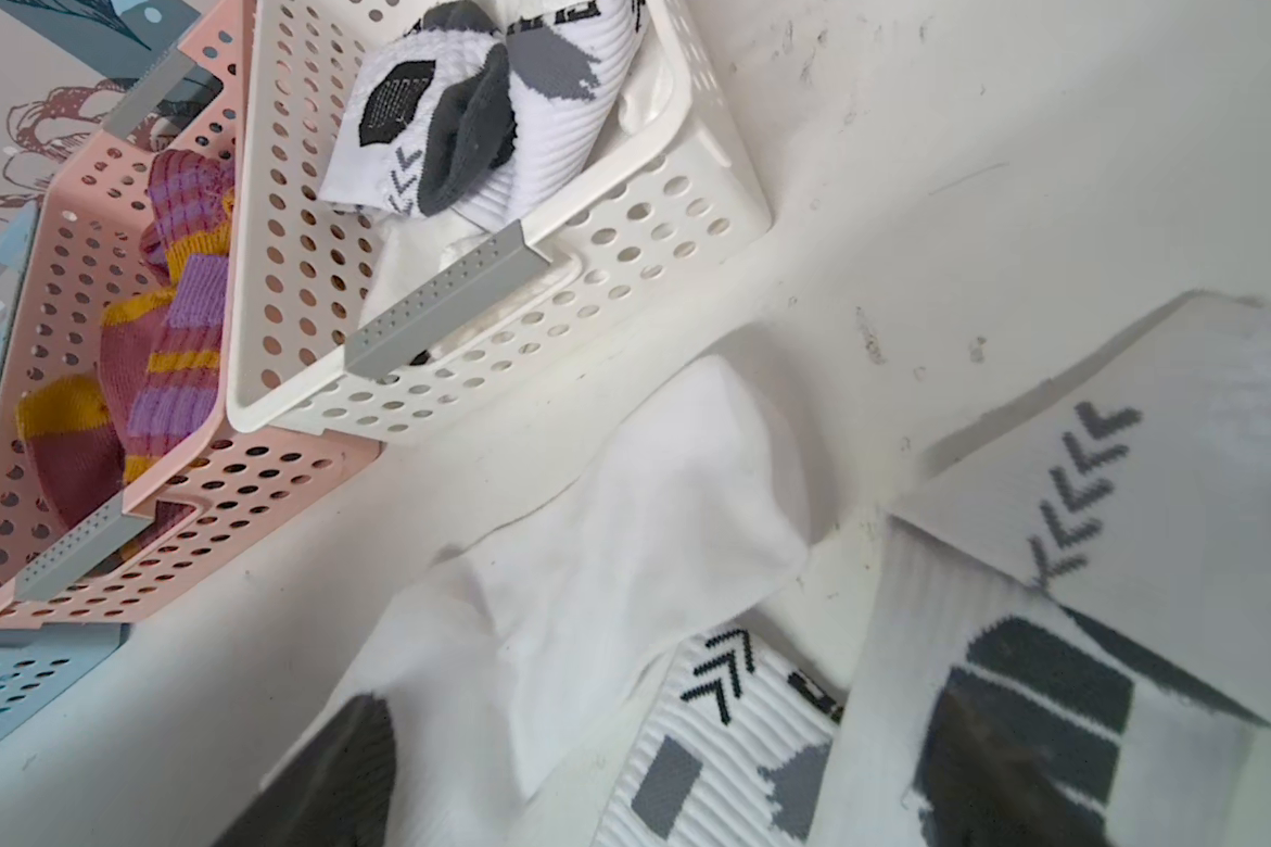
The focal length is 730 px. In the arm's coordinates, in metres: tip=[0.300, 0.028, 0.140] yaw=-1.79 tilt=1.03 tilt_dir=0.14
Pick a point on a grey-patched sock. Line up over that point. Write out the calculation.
Grey-patched sock: pixel (892, 684)
Spot straight below the gripper: (879, 726)
Offset right in the picture ≈ 0.004 m
Offset up in the picture ≈ 0.008 m
Picture right, in the arm's axes = (cos(yaw), sin(yaw)) = (cos(-1.79), sin(-1.79)) = (-0.217, -0.976)
Picture up, in the arm's axes = (-sin(yaw), cos(yaw)) = (0.976, -0.217)
Move = offset right × picture right + offset up × picture up = 0.004 × (-0.217, -0.976) + 0.008 × (0.976, -0.217) = (0.007, -0.006) m
New position = tip + move = (0.300, 0.028) + (0.007, -0.006) = (0.307, 0.022) m
Distance to move = √(0.007² + (-0.006)²) = 0.009 m
Already lined up (within 0.02 m)? 0.009 < 0.02, so yes
